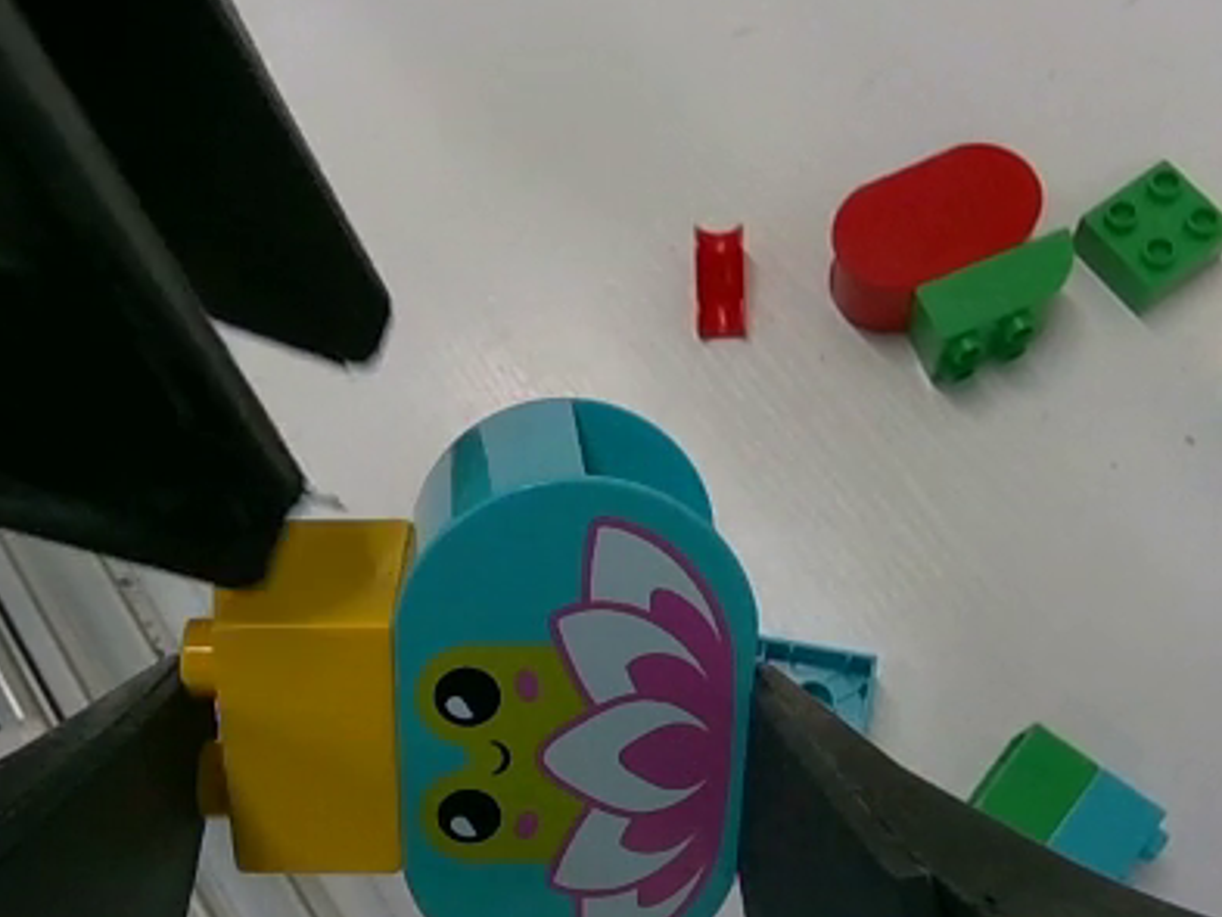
Operator: Sweeping a vertical line from the image's left edge toward its right, would it reach the yellow lego at pixel (x=309, y=697) before the rounded teal lego at pixel (x=583, y=732)?
Robot: yes
Operator: Would the yellow lego at pixel (x=309, y=697) survive a crop that discards the right half of the image?
Robot: yes
Operator: In this photo, which way should my eyes move to go from the red rounded brick at pixel (x=931, y=231) to the rounded teal lego at pixel (x=583, y=732), right or left?
Robot: left
Operator: Trimming the image from the bottom edge upward, which of the red rounded brick at pixel (x=931, y=231) or the rounded teal lego at pixel (x=583, y=732) stays visible longer?
Robot: the red rounded brick
Operator: A gripper starting at the camera moves straight at a fixed speed. Which of the red rounded brick at pixel (x=931, y=231) or the yellow lego at pixel (x=309, y=697) takes less time to reach?
Robot: the yellow lego
Operator: Starting from the middle of the photo, should the arm slide right or left to avoid the red rounded brick at pixel (x=931, y=231)?
Robot: left
